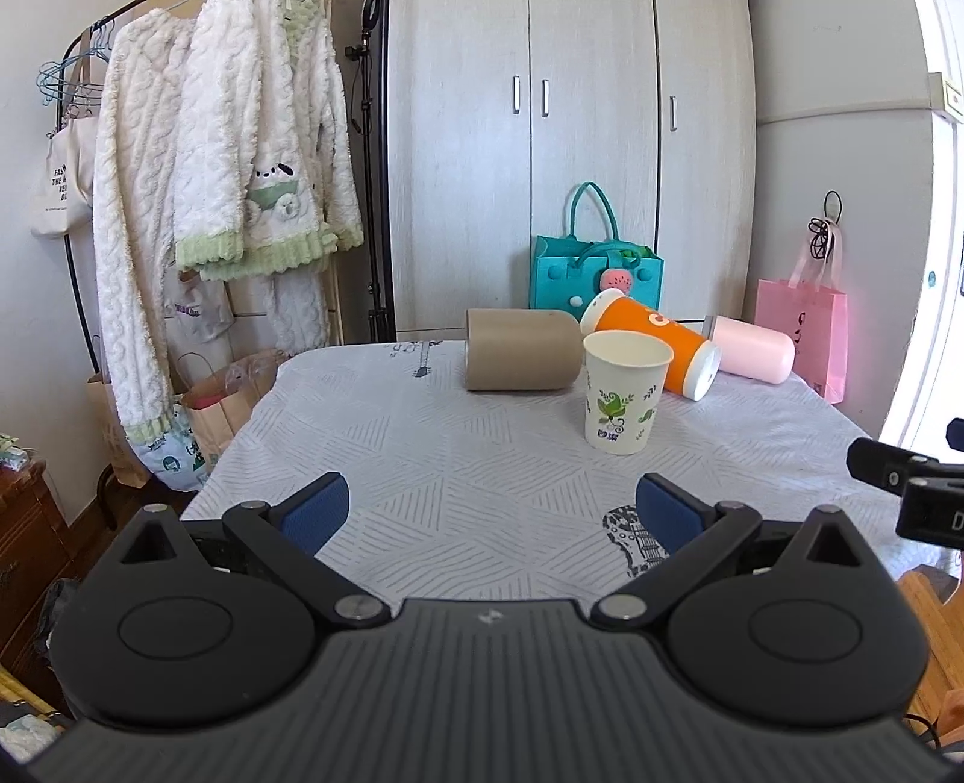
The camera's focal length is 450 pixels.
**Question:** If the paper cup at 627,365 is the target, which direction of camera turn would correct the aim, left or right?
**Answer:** right

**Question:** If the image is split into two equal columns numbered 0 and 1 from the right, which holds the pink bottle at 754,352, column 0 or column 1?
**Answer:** column 0

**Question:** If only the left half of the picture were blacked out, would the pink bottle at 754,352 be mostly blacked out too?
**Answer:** no

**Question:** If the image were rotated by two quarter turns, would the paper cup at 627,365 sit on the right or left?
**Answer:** left

